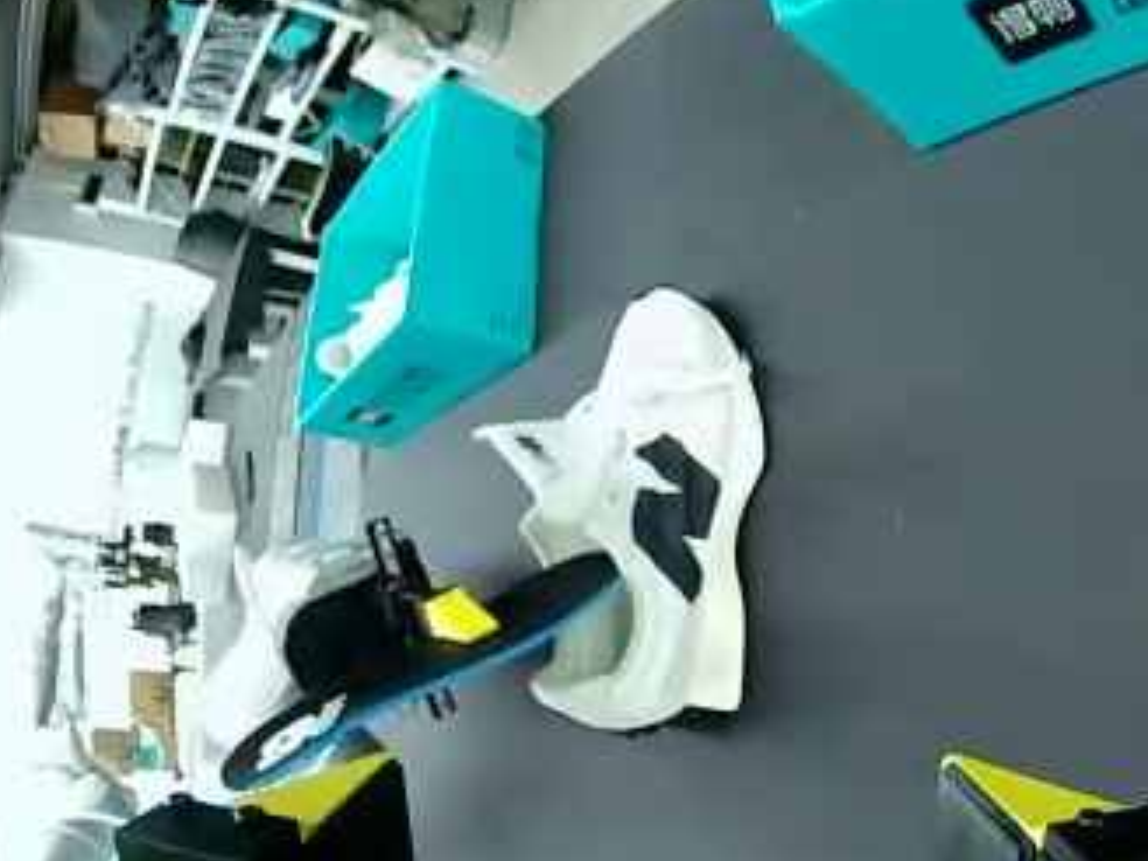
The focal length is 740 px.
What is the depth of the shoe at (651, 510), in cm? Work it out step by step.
Real size ≈ 14.5 cm
Endpoints: (525, 538), (754, 488)
Size in pixels = sqrt((754 - 525)^2 + (538 - 488)^2) = 234 px
Distance from the camera = focal length * real size / size in pixels = 740 * 14.5 / 234 = 45.9 cm
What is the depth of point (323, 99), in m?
3.416
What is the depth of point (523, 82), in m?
2.663
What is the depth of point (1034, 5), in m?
0.265
